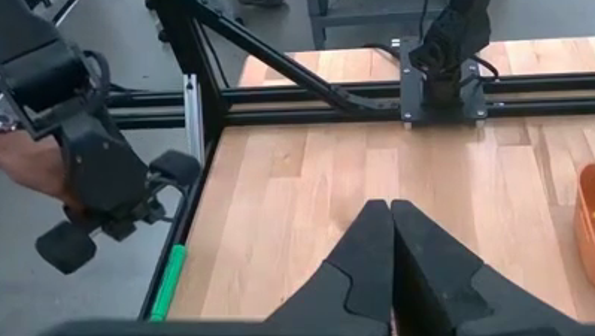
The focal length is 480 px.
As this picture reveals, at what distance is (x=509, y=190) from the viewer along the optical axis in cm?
61.3

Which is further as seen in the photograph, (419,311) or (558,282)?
(558,282)

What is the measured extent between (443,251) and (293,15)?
2.48 m

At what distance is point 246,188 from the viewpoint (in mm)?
695

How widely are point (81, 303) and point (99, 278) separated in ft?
0.29

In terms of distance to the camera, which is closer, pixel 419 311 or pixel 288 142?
pixel 419 311

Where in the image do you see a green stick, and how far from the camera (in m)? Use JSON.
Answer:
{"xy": [167, 281], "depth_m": 0.603}

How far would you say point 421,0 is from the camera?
6.881ft

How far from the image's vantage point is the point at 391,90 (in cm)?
75.6

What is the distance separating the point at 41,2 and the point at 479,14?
2.89 meters

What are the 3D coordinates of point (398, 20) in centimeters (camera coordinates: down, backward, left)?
(-64.6, -204.4, -44.6)

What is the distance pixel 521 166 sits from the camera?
24.98 inches

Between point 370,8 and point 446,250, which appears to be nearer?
point 446,250

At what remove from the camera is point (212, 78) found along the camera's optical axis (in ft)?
2.42

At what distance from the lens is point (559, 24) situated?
81.08 inches

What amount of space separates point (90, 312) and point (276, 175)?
1.13 metres

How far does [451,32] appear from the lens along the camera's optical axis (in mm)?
597

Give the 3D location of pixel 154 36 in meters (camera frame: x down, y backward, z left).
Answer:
(-0.678, -2.503, 0.730)
